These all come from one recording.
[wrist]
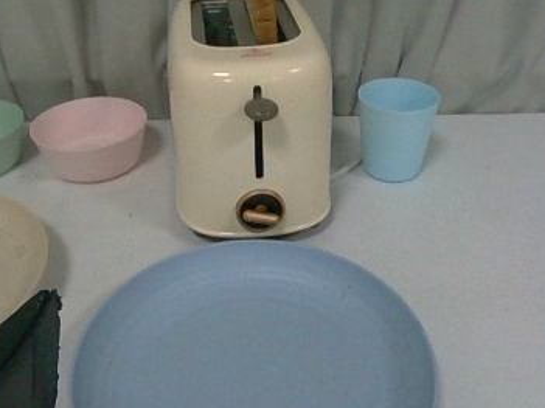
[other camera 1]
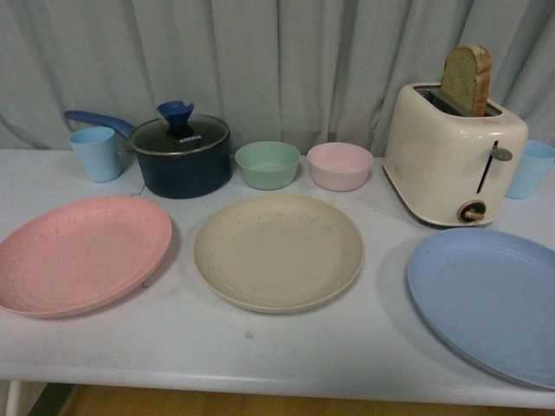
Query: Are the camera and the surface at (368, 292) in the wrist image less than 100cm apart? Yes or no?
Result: yes
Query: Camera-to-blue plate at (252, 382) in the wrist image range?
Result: about 40.1cm
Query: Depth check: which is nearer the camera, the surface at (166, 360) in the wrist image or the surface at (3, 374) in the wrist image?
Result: the surface at (3, 374) in the wrist image
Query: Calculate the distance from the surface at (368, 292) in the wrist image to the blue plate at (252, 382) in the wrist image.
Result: about 10.7cm
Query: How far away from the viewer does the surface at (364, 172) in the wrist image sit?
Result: about 61.9cm
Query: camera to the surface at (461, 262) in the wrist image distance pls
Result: about 51.2cm
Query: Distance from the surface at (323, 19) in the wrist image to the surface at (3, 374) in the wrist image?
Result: about 58.3cm
